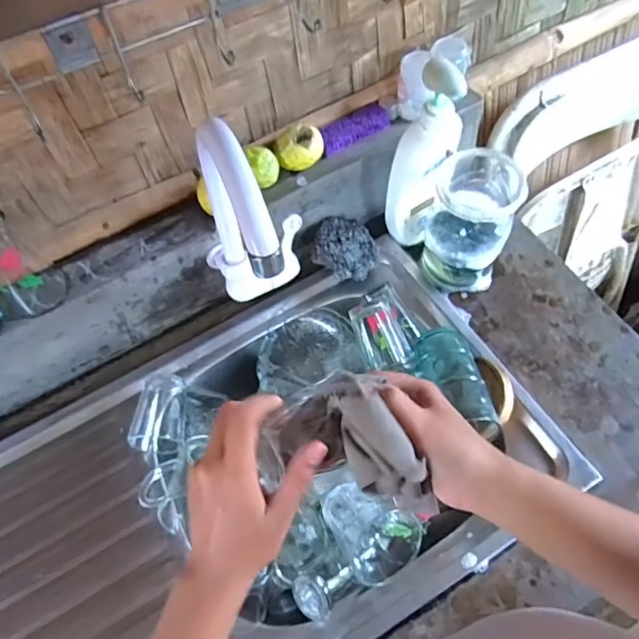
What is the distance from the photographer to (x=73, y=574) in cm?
56.7

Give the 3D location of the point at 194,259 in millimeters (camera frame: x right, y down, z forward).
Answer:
(-152, -73, 642)

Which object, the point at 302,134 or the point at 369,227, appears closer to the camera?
the point at 302,134

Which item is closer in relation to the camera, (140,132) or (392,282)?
(140,132)

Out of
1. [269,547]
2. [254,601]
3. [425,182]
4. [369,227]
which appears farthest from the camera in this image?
[369,227]

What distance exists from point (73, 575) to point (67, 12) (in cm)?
53.9

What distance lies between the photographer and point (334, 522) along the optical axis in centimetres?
54.6

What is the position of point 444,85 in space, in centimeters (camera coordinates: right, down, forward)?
(12.8, -23.9, 54.7)

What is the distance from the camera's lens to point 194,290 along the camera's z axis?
0.675 m

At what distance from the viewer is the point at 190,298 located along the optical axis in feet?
2.239

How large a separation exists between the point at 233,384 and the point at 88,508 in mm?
228

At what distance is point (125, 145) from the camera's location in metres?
0.592

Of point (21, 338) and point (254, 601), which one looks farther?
point (21, 338)

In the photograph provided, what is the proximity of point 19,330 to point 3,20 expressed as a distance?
364 millimetres

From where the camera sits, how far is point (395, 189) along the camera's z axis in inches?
25.43

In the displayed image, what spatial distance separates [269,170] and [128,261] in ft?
0.648

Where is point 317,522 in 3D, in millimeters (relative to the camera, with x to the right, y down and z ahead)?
(-2, 221, 564)

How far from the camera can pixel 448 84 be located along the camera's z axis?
0.543 meters

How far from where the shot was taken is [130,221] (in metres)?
0.641

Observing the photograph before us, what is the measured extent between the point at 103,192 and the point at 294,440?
412 millimetres

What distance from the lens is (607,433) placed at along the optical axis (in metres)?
0.590

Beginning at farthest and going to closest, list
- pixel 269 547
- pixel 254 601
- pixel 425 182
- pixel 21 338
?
pixel 425 182 → pixel 21 338 → pixel 254 601 → pixel 269 547

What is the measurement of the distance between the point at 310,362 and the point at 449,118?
1.110 ft
